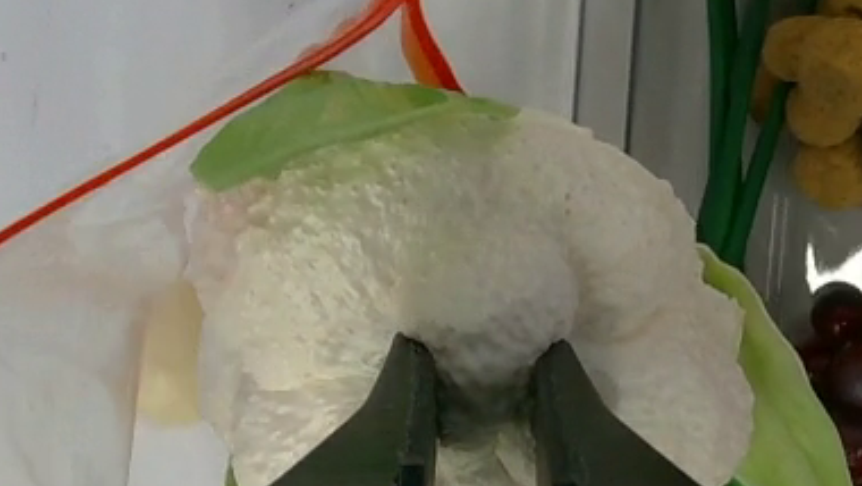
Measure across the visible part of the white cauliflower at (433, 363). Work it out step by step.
Actual span ≈ 9.3 cm
Edges: (234, 466), (693, 229)
Span in the image = √((693 - 234)² + (466 - 229)²) = 517 px
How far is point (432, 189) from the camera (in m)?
0.149
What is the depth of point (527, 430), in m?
0.140
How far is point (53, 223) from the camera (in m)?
0.426
